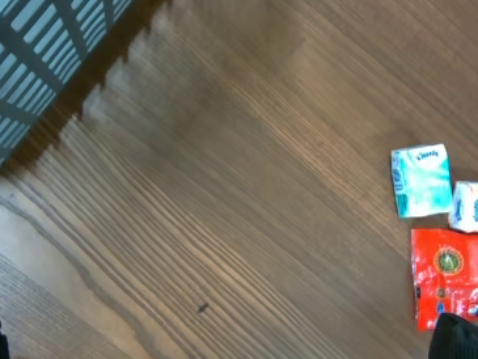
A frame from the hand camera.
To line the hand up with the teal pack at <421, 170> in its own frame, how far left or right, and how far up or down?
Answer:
Shift 8.2 in right and 4.1 in down.
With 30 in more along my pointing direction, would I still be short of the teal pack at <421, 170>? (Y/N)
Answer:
N.
